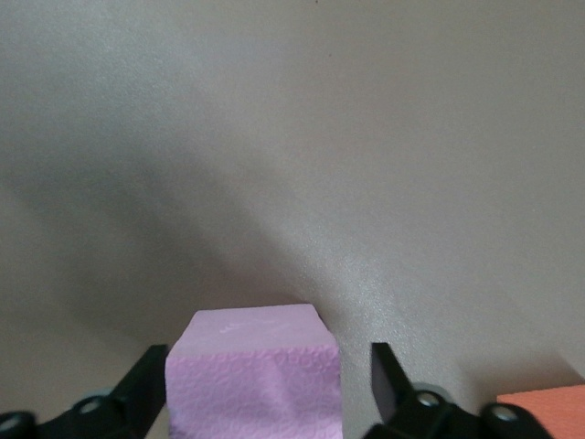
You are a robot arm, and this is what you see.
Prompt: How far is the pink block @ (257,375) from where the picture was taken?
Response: 0.116 m

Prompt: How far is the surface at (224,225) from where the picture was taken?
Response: 0.180 m

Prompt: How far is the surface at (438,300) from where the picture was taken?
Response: 0.194 m

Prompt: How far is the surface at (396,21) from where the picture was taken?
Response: 0.193 m

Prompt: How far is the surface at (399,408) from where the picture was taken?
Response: 0.102 m

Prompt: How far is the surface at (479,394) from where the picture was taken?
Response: 0.196 m

